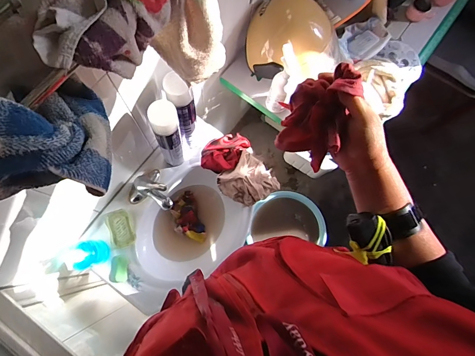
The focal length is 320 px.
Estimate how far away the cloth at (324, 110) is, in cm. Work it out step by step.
Endpoints: (348, 63), (290, 151)
True size ≈ 13.9 cm
Size in pixels = √((348 - 290)² + (151 - 63)²) = 105 px
Depth = focal length × true size / size in pixels = 320 × 13.9 / 105 = 42.4 cm
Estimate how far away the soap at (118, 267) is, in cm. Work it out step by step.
Endpoints: (118, 255), (118, 282)
True size ≈ 8.0 cm
Size in pixels = 282 - 255 = 27 px
Depth = focal length × true size / size in pixels = 320 × 8.0 / 27 = 94.8 cm
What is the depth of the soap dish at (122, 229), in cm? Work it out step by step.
Endpoints: (114, 210), (127, 246)
True size ≈ 11.4 cm
Size in pixels = √((127 - 114)² + (246 - 210)²) = 38 px
Depth = focal length × true size / size in pixels = 320 × 11.4 / 38 = 96.0 cm
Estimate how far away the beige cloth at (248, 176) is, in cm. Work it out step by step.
Endpoints: (243, 150), (278, 190)
True size ≈ 16.6 cm
Size in pixels = √((278 - 243)² + (190 - 150)²) = 53 px
Depth = focal length × true size / size in pixels = 320 × 16.6 / 53 = 100.2 cm
